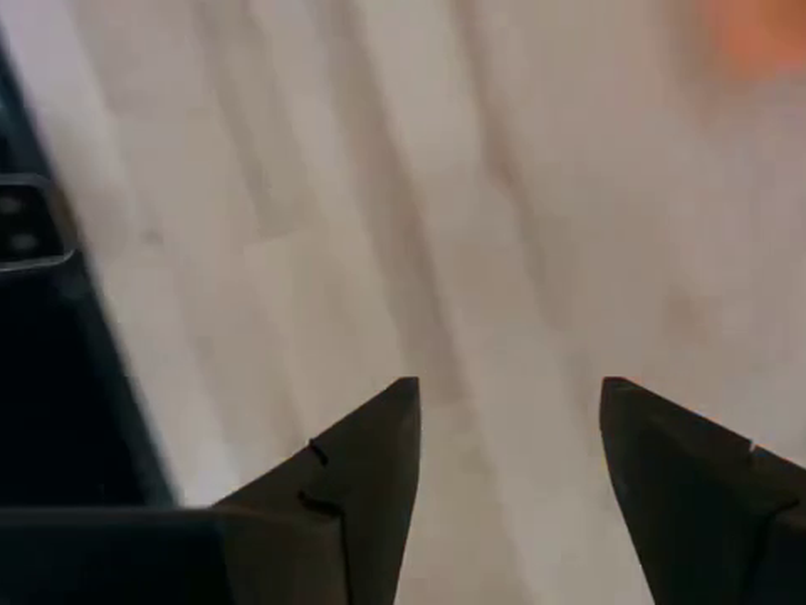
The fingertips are 5.2 inches off the table.
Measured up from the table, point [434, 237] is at 0.0 inches.
